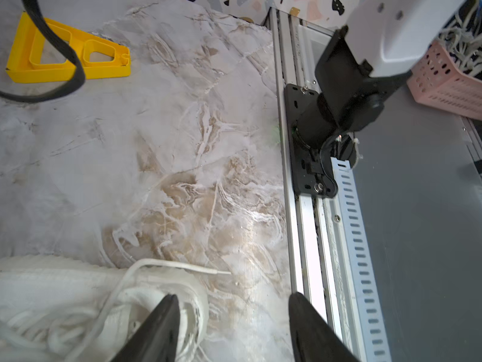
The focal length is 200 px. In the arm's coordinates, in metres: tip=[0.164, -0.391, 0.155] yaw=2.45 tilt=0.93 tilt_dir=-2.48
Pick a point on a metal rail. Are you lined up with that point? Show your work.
Metal rail: at (308, 219)
Going straight down, the gripper lands at: (205, 296)
Error right in the picture: about 0.153 m
Error up in the picture: about 0.091 m
Picture right, in the arm's axes = (cos(yaw), sin(yaw)) = (cos(2.45), sin(2.45)) = (-0.770, 0.638)
Picture up, in the arm's axes = (-sin(yaw), cos(yaw)) = (-0.638, -0.770)
Move = error right * picture right + error up * picture up = 0.153 * (-0.770, 0.638) + 0.091 * (-0.638, -0.770) = (-0.176, 0.028) m
New position = tip + move = (0.164, -0.391) + (-0.176, 0.028) = (-0.012, -0.363) m
Length of the move = sqrt((-0.176)^2 + 0.028^2) = 0.178 m
Lined up (within 0.02 m)? 0.178 >= 0.02, so no
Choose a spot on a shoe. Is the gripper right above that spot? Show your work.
Shoe: at (43, 298)
Going straight down, the gripper lands at: (205, 296)
Error right in the picture: about -0.122 m
Error up in the picture: about -0.001 m
Picture right, in the arm's axes = (cos(yaw), sin(yaw)) = (cos(2.45), sin(2.45)) = (-0.770, 0.638)
Picture up, in the arm's axes = (-sin(yaw), cos(yaw)) = (-0.638, -0.770)
Move = error right * picture right + error up * picture up = -0.122 * (-0.770, 0.638) + (-0.001) * (-0.638, -0.770) = (0.095, -0.077) m
New position = tip + move = (0.164, -0.391) + (0.095, -0.077) = (0.259, -0.468) m
Length of the move = sqrt(0.095^2 + (-0.077)^2) = 0.122 m
Lined up (within 0.02 m)? 0.122 >= 0.02, so no
